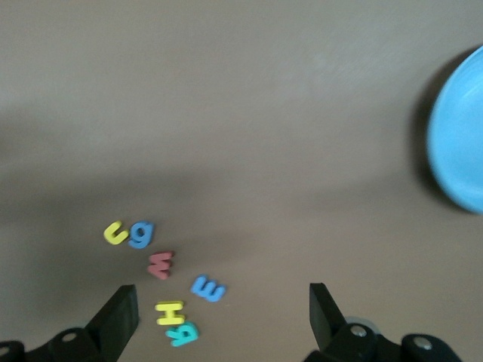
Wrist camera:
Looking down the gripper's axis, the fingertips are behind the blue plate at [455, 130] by 6.9 inches.
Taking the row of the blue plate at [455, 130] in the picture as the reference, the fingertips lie below it.
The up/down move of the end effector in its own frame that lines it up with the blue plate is 3.9 inches up.
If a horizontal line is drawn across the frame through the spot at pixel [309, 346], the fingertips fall above it.
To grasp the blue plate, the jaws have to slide right.
